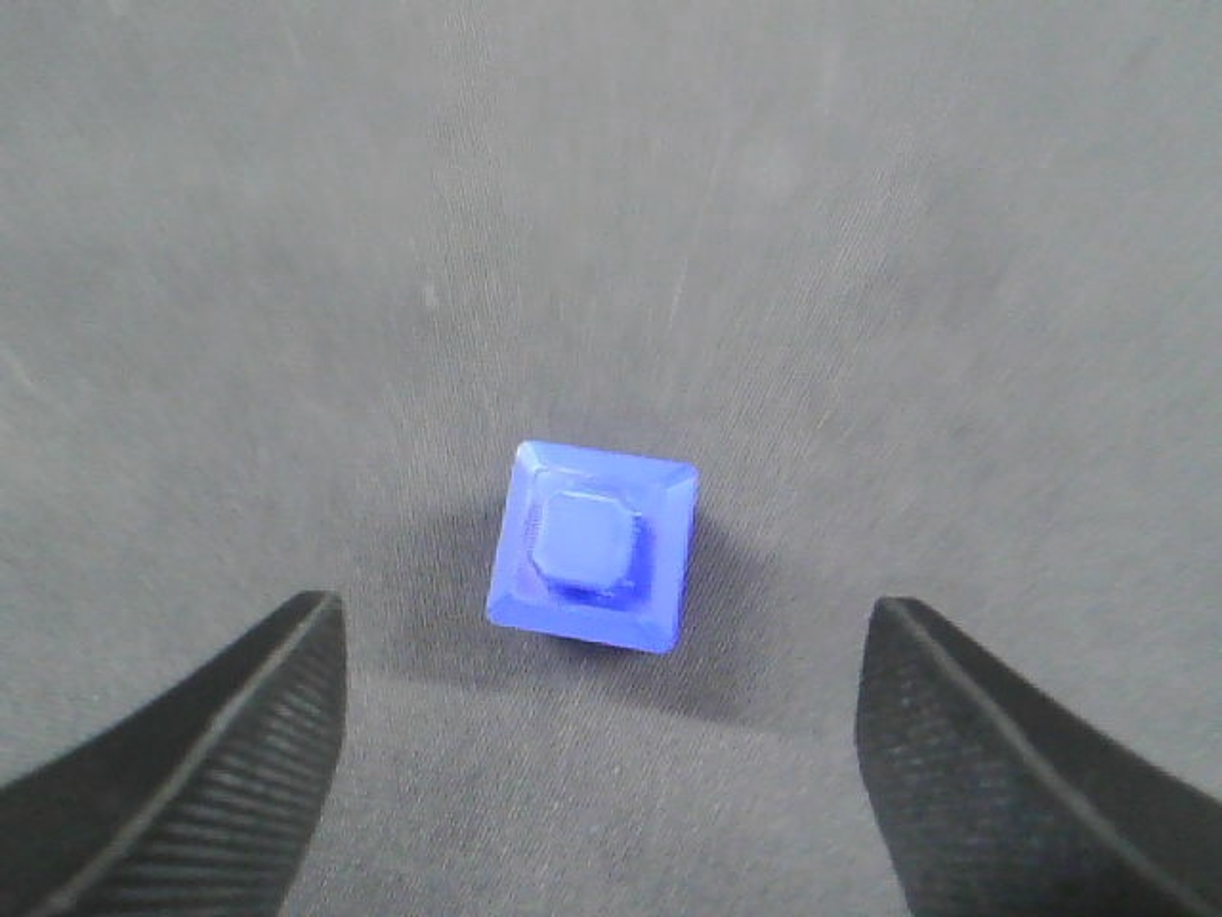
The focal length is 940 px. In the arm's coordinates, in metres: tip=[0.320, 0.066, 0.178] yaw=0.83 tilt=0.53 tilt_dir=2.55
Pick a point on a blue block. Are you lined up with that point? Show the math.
Blue block: at (596, 530)
Where the gripper would land: (640, 621)
Gap right in the picture: about -0.010 m
Gap up in the picture: about 0.021 m
Picture right, in the arm's axes = (cos(yaw), sin(yaw)) = (cos(0.83), sin(0.83)) = (0.675, 0.738)
Picture up, in the arm's axes = (-sin(yaw), cos(yaw)) = (-0.738, 0.675)
Move = gap right * picture right + gap up * picture up = -0.010 * (0.675, 0.738) + 0.021 * (-0.738, 0.675) = (-0.022, 0.007) m
Target = tip + move = (0.320, 0.066) + (-0.022, 0.007) = (0.298, 0.073) m
Length of the move = sqrt((-0.022)^2 + 0.007^2) = 0.023 m
Lined up (within 0.02 m)? 0.023 >= 0.02, so no
